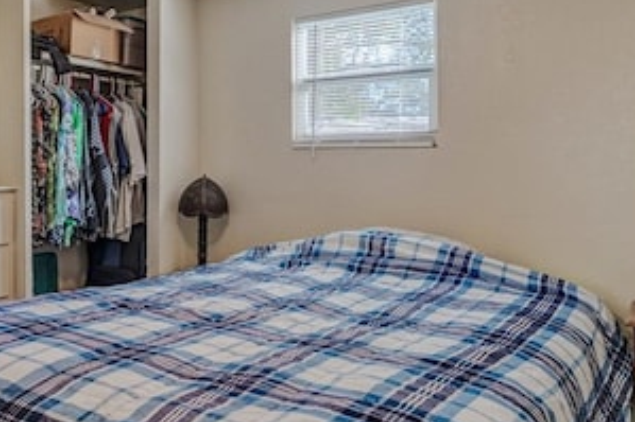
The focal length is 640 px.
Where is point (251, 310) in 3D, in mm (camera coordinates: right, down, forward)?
(-229, 332, 2163)

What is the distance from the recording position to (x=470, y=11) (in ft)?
9.95

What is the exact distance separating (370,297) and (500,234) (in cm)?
89

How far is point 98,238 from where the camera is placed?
12.1 ft

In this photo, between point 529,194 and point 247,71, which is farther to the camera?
point 247,71

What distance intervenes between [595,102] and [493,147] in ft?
1.49

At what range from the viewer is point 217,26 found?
3.78 meters

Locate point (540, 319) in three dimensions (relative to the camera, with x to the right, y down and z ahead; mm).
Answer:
(723, 351, 2240)

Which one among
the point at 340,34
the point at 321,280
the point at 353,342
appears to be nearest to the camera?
the point at 353,342

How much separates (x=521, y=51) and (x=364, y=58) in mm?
789

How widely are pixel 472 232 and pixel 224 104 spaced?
1.62 meters

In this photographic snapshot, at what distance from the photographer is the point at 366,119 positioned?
3364 millimetres

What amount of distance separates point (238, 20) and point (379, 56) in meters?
0.94

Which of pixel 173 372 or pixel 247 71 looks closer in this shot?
pixel 173 372

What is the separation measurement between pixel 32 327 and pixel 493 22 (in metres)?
2.35

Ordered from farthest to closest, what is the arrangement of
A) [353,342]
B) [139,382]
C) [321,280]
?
[321,280]
[353,342]
[139,382]

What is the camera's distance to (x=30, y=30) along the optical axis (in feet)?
10.4

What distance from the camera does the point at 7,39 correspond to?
2.98m

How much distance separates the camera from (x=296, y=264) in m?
3.07

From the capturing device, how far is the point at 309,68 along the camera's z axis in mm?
3505

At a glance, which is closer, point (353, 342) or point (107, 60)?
point (353, 342)

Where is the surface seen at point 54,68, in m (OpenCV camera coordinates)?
(-1.43, -0.77, 3.29)

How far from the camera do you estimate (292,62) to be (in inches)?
139
